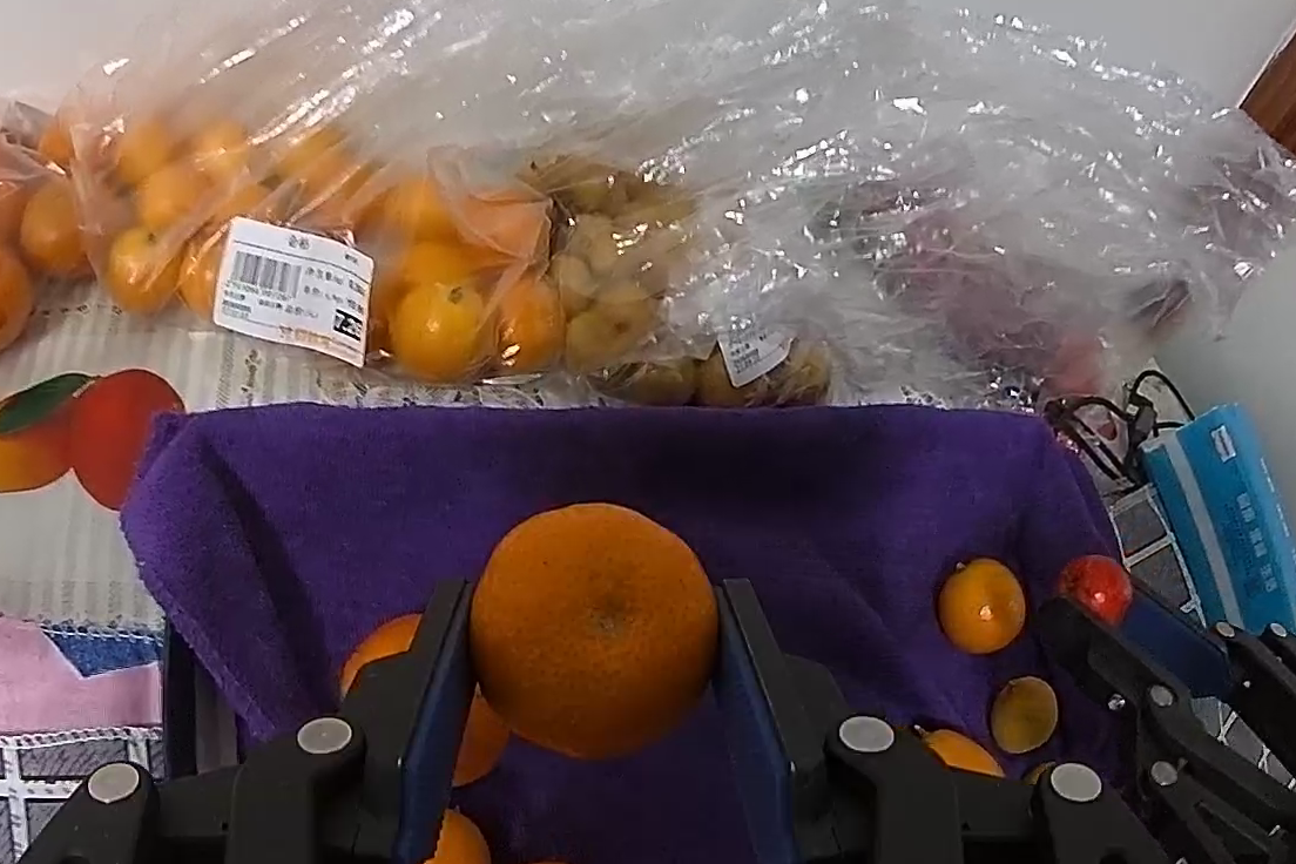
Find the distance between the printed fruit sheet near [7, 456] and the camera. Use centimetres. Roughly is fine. 17 cm
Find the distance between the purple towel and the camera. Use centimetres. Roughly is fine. 22 cm
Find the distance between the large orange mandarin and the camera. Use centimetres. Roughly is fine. 10 cm
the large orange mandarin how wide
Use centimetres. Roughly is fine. 4 cm
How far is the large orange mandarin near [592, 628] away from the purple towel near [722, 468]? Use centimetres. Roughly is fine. 13 cm
